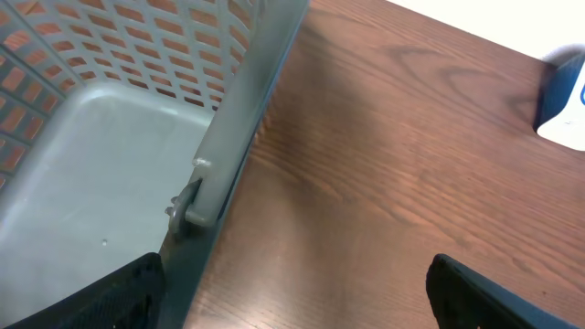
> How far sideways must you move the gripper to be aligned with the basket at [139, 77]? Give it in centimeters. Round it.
left by 18 centimetres
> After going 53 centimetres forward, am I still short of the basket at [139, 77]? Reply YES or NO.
NO
